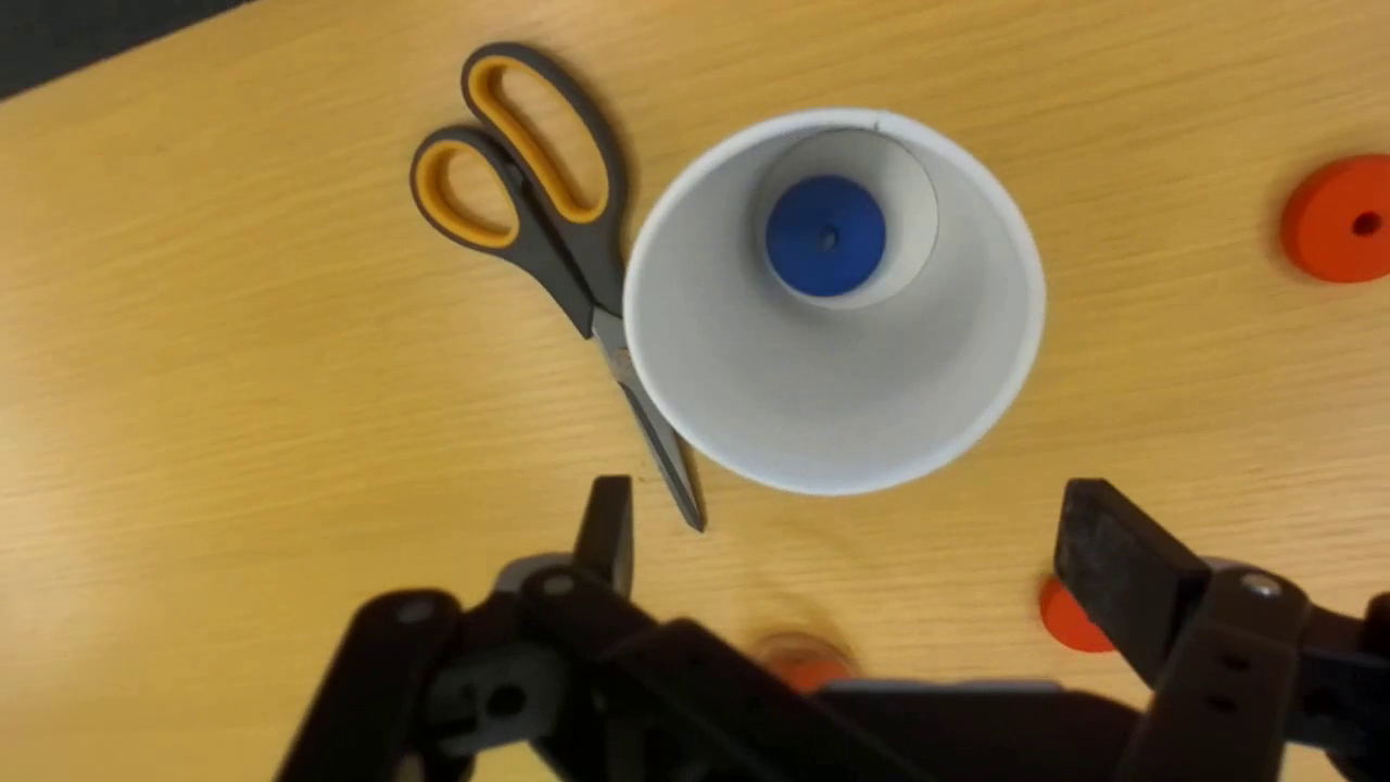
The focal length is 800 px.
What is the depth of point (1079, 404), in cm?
28.1
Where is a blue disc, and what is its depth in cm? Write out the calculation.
Position in the image: (807, 241)
Endpoints: (825, 175), (825, 297)
Apparent size = 297 - 175 = 122 px
Actual size ≈ 4.0 cm
Depth = focal length × actual size / apparent size = 800 × 4.0 / 122 = 26.2 cm
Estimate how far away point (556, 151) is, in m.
0.286
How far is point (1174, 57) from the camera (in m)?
0.231
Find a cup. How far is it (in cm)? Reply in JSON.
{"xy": [831, 381], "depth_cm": 22.4}
